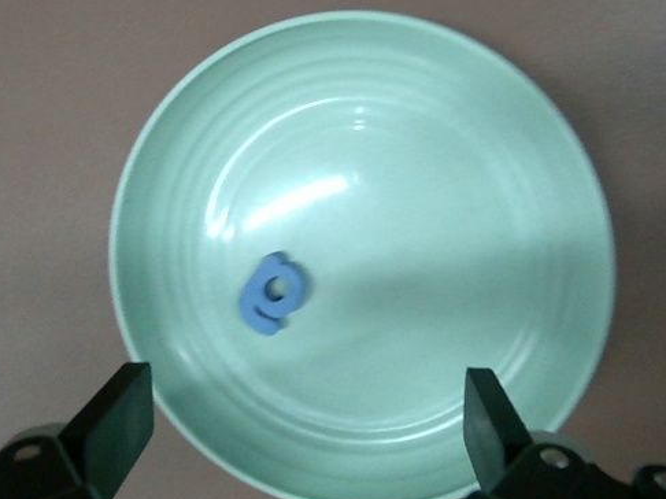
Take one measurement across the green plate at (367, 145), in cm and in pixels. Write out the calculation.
True size ≈ 19.8 cm
Opposite edges: (161, 405), (558, 112)
Size in pixels = √((558 - 161)² + (405 - 112)²) = 493 px
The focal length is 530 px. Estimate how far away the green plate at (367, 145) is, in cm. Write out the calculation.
Distance from the camera = focal length × true size / size in pixels = 530 × 19.8 / 493 = 21.3 cm
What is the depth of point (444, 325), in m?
0.223
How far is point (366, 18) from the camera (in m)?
0.198
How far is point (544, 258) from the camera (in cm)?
20.8
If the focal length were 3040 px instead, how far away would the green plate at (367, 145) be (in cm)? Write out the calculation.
Distance from the camera = focal length × true size / size in pixels = 3040 × 19.8 / 493 = 122.1 cm
